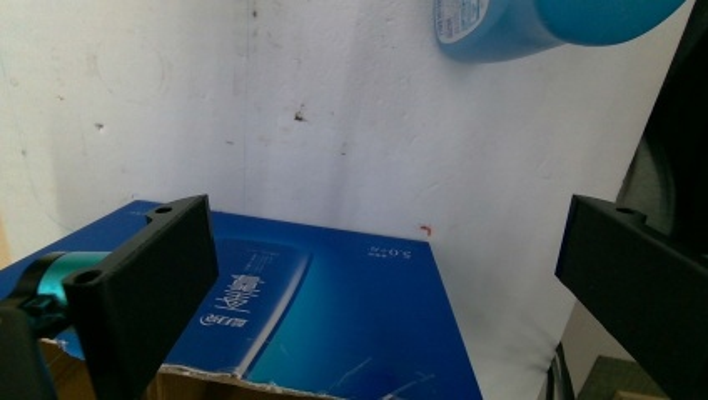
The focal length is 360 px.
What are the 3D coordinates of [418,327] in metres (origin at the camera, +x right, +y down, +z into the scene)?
(0.035, 0.069, 0.196)

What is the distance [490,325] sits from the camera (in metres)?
0.328

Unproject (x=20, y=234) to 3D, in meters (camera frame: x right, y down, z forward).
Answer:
(-0.287, 0.029, 0.310)

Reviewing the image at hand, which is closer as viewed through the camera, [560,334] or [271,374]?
[271,374]

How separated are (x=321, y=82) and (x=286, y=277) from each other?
0.458ft

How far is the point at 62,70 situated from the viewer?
264mm

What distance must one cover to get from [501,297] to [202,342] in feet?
0.826

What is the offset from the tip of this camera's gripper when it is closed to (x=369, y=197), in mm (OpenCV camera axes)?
(3, -10, 176)

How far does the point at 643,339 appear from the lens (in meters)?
0.073

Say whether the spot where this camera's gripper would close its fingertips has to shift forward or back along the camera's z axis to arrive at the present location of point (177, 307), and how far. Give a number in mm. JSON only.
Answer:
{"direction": "back", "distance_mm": 32}

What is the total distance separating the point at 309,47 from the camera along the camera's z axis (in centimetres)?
25.4

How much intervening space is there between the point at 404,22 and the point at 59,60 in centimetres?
25.1

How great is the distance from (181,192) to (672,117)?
0.460m

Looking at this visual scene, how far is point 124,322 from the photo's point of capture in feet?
0.210

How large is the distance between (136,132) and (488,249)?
296 millimetres

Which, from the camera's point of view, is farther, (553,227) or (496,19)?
(553,227)

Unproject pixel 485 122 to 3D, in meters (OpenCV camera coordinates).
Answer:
(0.097, -0.058, 0.268)

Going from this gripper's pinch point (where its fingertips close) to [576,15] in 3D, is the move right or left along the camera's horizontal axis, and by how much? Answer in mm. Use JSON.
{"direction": "right", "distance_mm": 54}

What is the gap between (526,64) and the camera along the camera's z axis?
255 millimetres

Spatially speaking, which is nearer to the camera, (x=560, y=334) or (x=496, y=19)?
(x=496, y=19)

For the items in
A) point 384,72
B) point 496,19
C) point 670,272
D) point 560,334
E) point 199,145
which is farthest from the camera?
point 560,334

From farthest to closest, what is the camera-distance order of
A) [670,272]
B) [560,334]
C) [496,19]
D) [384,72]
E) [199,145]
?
[560,334]
[199,145]
[384,72]
[496,19]
[670,272]

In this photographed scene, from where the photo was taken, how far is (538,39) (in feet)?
0.394

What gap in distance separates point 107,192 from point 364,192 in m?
0.210

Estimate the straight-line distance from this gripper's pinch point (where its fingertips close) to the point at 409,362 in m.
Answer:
0.092

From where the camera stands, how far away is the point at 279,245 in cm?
25.9

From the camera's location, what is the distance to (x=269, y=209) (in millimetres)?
295
